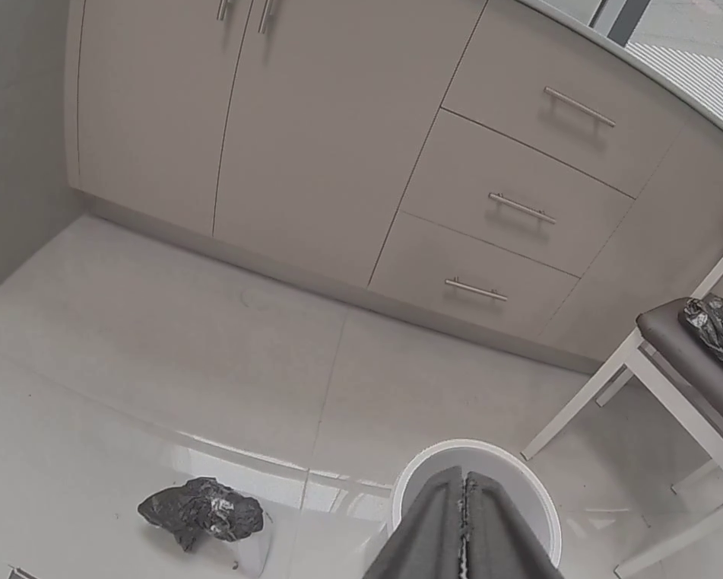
Which of these two is further from the camera: the surface at (600, 379), the surface at (148, 571)?
the surface at (600, 379)
the depth at the surface at (668, 564) in inches?
approximately 24.3 in
Estimate, in the real 3D scene, the distance from the surface at (436, 92) to the surface at (668, 564). Report lengths in inches.
approximately 45.0 in
If you stretched a string from the surface at (304, 126) straight to the surface at (321, 116), how long would it be in inches?
approximately 1.6 in
Tell me the distance from the viewpoint to the surface at (321, 116). Report lengths in inches.
approximately 27.1 in
I want to know how far the surface at (304, 126) is from the camera. Report lengths in inches.
approximately 27.8 in
